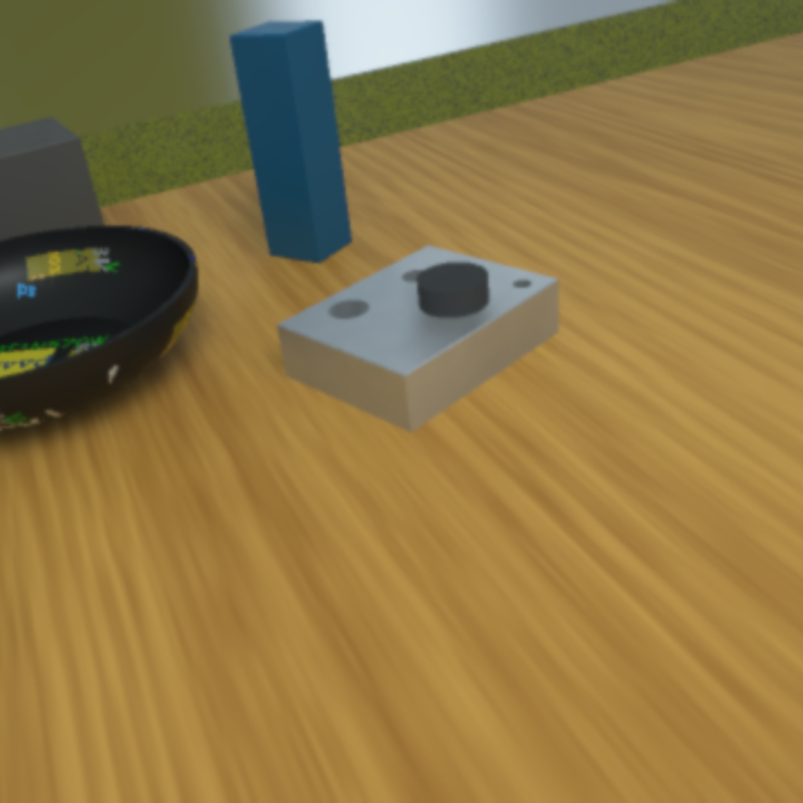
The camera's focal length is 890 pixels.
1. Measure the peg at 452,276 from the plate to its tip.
1.0 cm
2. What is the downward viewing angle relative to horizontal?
32°
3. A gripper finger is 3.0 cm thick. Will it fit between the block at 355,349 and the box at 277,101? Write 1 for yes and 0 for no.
1
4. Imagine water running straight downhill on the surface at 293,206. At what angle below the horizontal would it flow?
90°
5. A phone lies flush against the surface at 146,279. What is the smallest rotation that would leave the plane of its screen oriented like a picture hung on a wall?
43°
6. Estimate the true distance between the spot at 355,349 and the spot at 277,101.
14.2 cm
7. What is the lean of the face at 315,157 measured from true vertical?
1°
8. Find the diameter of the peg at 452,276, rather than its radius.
2.5 cm
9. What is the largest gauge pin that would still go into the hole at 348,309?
1.5 cm
